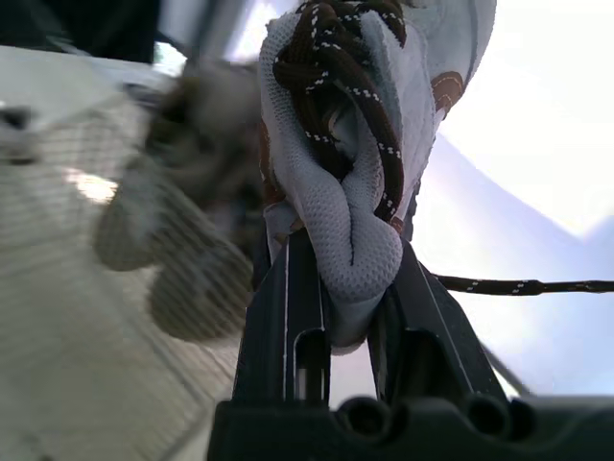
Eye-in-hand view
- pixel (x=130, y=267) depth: 35cm
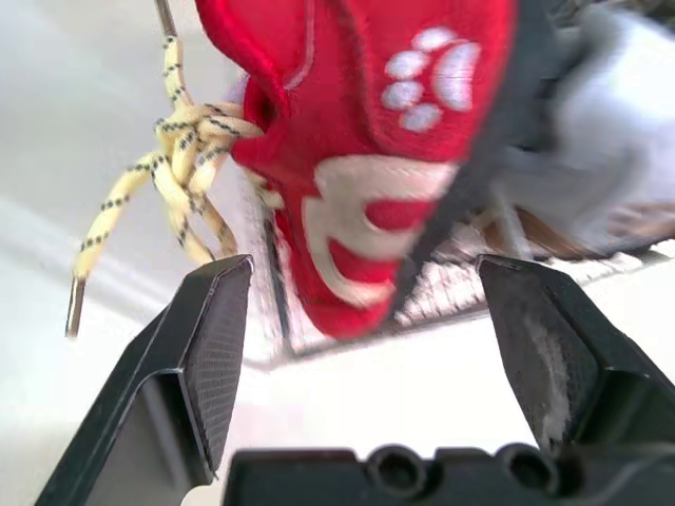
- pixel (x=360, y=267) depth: 10cm
